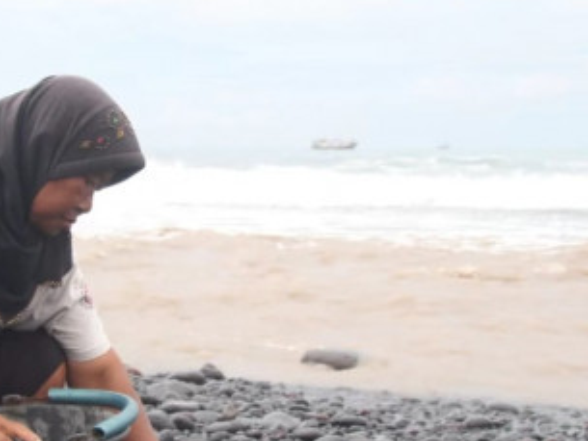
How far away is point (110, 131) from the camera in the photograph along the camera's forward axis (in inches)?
108

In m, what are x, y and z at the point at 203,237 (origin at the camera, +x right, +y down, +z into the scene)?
(-1.03, 0.20, 12.98)

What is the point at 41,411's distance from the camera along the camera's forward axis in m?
3.06

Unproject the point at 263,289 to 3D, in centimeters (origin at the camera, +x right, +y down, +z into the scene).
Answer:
(-25, 55, 908)

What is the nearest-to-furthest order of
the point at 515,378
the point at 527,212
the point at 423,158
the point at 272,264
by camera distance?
the point at 515,378 → the point at 272,264 → the point at 527,212 → the point at 423,158

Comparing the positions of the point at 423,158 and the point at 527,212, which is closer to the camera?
the point at 527,212

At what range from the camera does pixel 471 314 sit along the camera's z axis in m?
8.07

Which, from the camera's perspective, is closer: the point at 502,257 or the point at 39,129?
the point at 39,129

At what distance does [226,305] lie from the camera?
27.7 feet

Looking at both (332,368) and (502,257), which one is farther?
(502,257)

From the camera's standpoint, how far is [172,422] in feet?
15.0

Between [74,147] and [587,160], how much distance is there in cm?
4868

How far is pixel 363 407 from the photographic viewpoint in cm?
548

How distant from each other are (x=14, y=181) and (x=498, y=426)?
2.98 metres

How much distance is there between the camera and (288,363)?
6.69 metres

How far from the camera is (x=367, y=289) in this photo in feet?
30.1

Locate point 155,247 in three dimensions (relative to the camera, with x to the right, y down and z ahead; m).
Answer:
(-1.45, 0.28, 11.87)

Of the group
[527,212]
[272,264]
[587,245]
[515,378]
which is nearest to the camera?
[515,378]

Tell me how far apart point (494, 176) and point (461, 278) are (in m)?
22.2

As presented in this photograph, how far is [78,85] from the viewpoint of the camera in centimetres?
277

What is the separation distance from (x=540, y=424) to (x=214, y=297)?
154 inches

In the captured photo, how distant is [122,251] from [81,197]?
878 cm

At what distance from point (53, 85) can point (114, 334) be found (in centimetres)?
470
